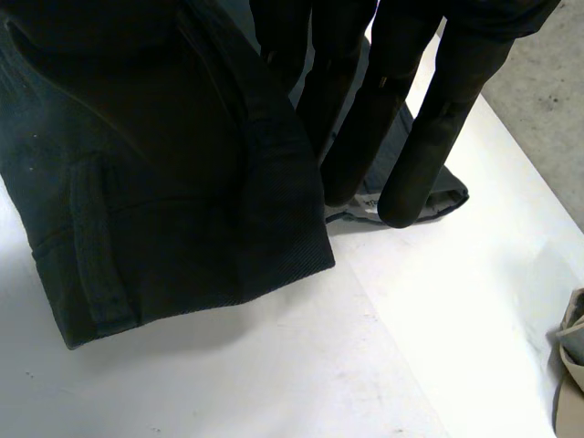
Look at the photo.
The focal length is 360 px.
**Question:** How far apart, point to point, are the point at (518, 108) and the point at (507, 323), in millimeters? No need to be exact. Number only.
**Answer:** 453

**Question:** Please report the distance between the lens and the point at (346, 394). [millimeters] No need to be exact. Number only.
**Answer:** 186

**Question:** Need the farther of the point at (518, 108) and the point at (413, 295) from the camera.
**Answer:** point at (518, 108)

